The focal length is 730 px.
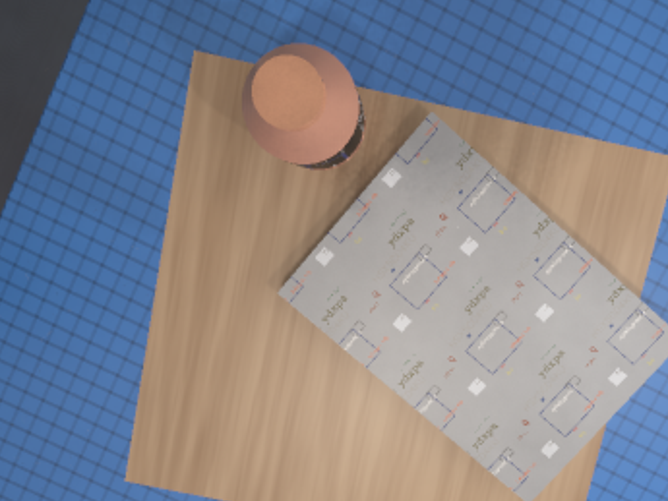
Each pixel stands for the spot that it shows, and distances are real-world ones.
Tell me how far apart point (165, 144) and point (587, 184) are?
0.250m

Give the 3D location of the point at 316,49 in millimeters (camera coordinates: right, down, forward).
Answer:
(-7, -92, 346)

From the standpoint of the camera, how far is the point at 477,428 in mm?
420

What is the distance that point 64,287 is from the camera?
0.457m

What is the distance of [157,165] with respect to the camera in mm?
446

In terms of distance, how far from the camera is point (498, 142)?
42.7cm

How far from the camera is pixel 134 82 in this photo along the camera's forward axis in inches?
17.49

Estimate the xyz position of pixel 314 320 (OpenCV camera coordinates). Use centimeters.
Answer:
(-1.1, 4.1, 42.4)

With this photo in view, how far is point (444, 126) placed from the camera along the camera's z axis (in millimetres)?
410

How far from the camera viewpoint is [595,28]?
0.418 m

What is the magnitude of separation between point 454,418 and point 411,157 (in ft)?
0.507

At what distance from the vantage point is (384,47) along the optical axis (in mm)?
430
